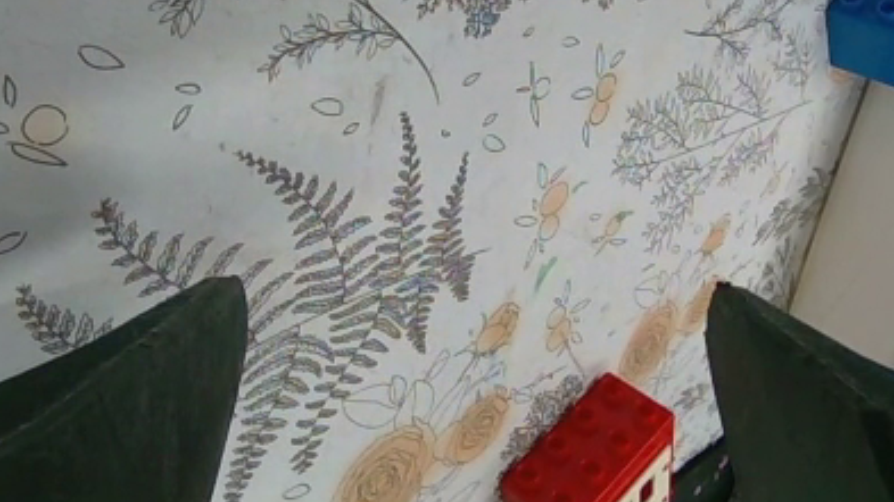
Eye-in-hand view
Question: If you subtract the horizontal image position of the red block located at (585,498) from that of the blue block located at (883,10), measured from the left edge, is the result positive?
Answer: yes

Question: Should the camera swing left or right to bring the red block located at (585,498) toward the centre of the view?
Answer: right

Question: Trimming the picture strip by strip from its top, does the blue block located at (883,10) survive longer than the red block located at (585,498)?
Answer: no

